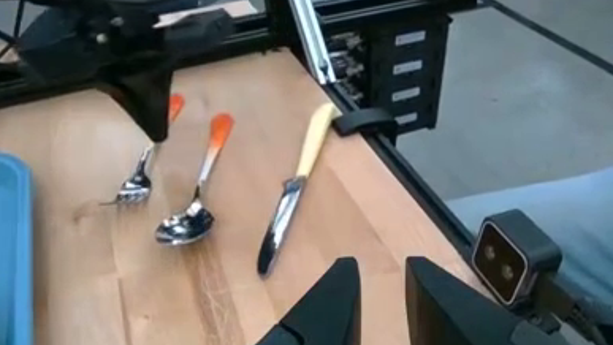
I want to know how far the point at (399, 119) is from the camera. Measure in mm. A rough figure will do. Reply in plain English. 739 mm.
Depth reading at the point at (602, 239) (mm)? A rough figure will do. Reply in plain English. Approximately 568 mm.
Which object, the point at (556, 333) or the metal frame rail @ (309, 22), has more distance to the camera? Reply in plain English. That would be the metal frame rail @ (309, 22).
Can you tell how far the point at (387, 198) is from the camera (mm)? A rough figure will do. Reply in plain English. About 409 mm from the camera.
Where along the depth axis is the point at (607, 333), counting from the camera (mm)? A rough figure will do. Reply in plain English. Estimated at 579 mm.
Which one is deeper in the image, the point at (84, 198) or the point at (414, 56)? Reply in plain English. The point at (414, 56), I'd say.
